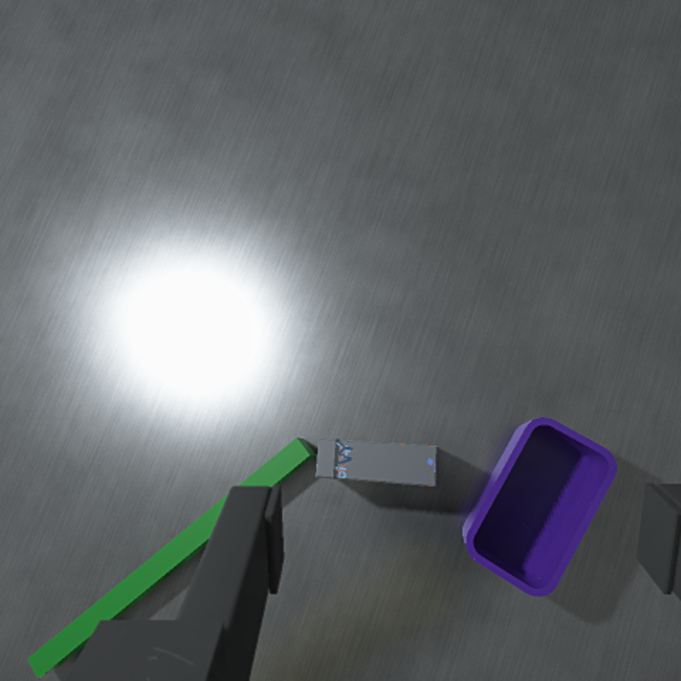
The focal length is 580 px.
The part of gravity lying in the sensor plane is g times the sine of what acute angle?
About 15°

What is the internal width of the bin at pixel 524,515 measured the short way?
About 38 mm

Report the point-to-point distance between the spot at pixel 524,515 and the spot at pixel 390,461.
About 81 mm

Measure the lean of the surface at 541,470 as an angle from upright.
About 90°

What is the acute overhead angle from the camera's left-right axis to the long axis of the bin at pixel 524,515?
About 59°

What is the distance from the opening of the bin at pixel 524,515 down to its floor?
About 34 mm

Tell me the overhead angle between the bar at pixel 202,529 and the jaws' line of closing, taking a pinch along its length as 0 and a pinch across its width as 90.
About 38°

